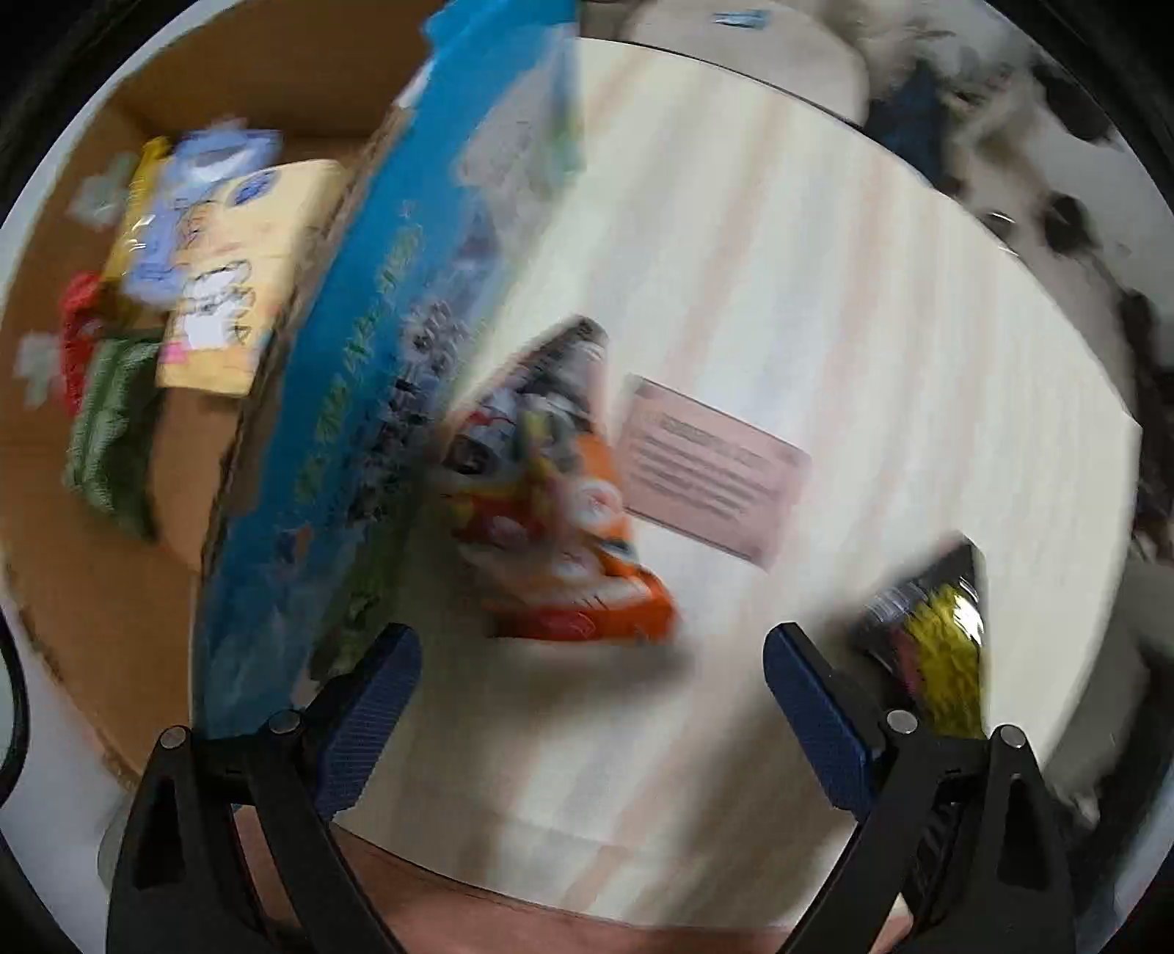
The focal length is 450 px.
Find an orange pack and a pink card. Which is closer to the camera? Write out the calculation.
Orange pack: pixel (566, 529), depth ≈ 11.8 cm
Pink card: pixel (716, 474), depth ≈ 16.1 cm
Compare the depths: 11.8 < 16.1
Closer: orange pack
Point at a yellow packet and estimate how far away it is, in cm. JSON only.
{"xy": [235, 294], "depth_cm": 10.4}
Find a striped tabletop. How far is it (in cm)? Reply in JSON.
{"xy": [844, 294], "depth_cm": 15.7}
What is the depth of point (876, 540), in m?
0.161
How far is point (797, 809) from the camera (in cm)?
16.7
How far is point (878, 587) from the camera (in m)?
0.162
